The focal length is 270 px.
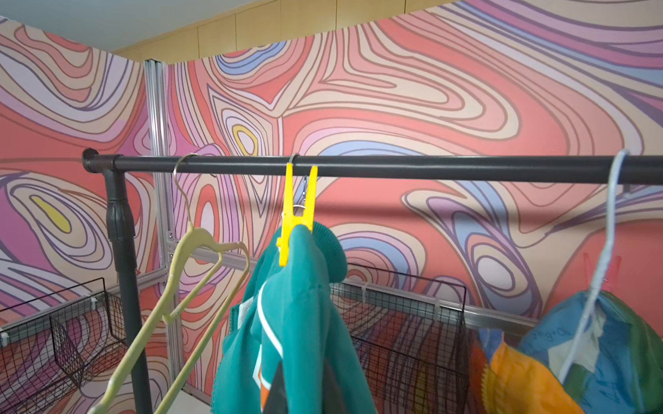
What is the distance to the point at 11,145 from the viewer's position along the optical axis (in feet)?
1.518

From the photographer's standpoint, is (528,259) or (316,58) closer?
(528,259)

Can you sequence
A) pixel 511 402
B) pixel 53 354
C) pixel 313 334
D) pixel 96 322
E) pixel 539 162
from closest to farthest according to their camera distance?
pixel 313 334, pixel 511 402, pixel 539 162, pixel 53 354, pixel 96 322

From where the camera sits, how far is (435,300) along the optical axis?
20.34 inches

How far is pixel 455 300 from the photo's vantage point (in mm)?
528

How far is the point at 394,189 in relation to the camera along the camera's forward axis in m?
0.553

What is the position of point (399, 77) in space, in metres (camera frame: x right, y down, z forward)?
(0.122, -0.223, 0.529)

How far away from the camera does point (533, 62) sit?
0.456 meters

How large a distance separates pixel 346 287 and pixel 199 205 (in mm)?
473

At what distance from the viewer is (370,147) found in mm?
563

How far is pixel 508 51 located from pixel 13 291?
3.273 feet

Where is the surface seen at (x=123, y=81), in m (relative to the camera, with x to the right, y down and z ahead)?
(-0.538, -0.302, 0.654)

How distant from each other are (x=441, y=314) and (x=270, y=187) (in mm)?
443

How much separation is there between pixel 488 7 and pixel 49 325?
1006mm

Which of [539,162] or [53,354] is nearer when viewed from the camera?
[539,162]

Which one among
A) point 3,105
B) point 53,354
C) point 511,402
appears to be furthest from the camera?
point 53,354

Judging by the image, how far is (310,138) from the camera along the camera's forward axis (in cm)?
60.9

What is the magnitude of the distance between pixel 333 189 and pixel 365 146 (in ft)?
0.352

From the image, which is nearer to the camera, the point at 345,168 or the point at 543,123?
the point at 345,168

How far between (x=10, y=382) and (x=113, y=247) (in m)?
0.476

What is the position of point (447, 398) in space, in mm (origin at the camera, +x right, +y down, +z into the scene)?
(229, 359, 552)

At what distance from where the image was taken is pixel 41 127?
19.81 inches

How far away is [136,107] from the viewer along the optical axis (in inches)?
27.06
